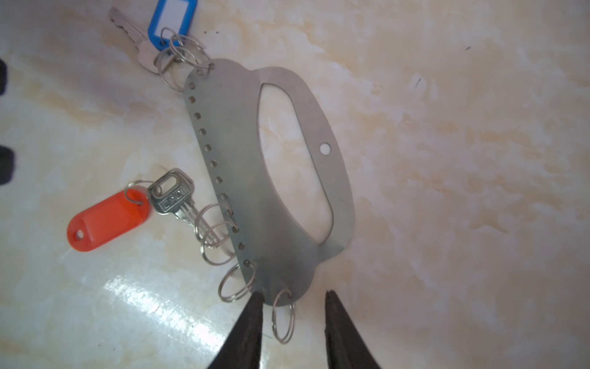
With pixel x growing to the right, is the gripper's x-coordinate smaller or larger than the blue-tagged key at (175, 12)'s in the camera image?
larger
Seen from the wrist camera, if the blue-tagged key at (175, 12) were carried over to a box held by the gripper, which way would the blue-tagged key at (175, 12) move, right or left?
right
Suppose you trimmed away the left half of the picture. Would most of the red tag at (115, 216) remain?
no
